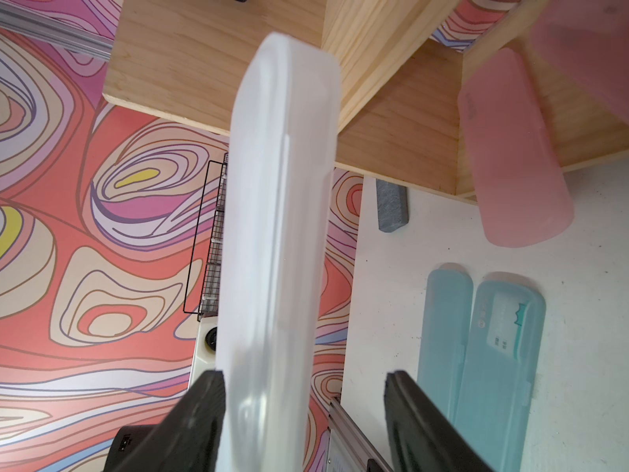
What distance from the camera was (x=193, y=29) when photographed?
27.2 centimetres

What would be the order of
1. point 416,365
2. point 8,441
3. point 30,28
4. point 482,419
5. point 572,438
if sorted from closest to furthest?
1. point 572,438
2. point 482,419
3. point 416,365
4. point 8,441
5. point 30,28

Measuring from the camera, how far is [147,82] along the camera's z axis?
25.2 centimetres

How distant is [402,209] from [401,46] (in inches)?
16.69

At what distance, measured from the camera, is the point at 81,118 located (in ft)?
1.976

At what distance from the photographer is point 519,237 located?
273 millimetres

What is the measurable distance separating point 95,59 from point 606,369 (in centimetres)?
102.1

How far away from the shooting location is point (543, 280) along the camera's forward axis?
0.317 m

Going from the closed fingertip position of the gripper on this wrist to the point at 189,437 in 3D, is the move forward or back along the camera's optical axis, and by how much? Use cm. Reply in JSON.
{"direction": "back", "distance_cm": 2.5}

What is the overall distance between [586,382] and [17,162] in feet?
3.277

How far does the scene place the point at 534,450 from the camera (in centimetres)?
29.7

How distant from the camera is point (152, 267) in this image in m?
0.624

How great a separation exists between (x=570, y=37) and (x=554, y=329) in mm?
275

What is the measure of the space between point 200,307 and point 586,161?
2.273 feet

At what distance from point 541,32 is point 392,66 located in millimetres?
231

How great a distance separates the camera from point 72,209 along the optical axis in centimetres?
58.1

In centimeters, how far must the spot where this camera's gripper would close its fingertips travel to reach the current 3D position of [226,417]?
3.4

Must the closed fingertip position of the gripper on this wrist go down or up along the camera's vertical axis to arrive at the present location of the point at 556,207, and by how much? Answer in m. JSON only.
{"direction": "up", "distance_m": 0.075}

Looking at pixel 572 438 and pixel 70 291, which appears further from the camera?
pixel 70 291

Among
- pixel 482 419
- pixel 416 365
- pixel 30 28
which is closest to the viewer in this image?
pixel 482 419

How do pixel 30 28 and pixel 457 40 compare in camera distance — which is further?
pixel 30 28

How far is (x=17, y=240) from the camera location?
1.786 ft

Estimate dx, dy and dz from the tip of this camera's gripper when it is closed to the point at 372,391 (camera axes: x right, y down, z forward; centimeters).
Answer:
(12.6, 26.5, 48.4)

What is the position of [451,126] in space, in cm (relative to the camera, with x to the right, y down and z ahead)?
(19.1, -14.3, 37.5)

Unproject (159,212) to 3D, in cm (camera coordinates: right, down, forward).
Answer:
(-38.2, -5.3, 63.9)

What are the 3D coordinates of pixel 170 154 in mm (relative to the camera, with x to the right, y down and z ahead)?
(-365, -191, 657)

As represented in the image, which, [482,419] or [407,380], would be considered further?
[482,419]
